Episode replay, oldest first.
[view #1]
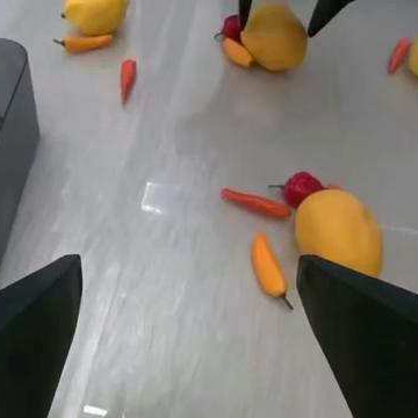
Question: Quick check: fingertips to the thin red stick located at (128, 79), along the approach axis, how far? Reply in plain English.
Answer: The remaining forward travel before the fingers are even with the thin red stick located at (128, 79) is 30.5 centimeters.

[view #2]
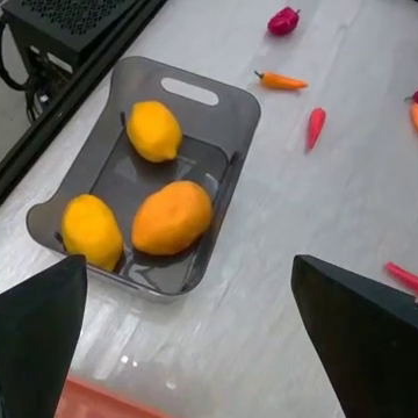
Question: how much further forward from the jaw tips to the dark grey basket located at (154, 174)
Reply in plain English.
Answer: In the gripper's forward direction, the gap from the tips to the dark grey basket located at (154, 174) measures 28.0 centimeters.

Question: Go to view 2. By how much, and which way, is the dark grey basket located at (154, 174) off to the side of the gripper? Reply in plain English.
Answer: Lining my fingers up with the dark grey basket located at (154, 174) takes a sideways move of 1.4 centimeters left.

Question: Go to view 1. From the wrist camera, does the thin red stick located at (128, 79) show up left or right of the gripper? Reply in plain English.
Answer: To grasp the thin red stick located at (128, 79), the jaws have to slide left.

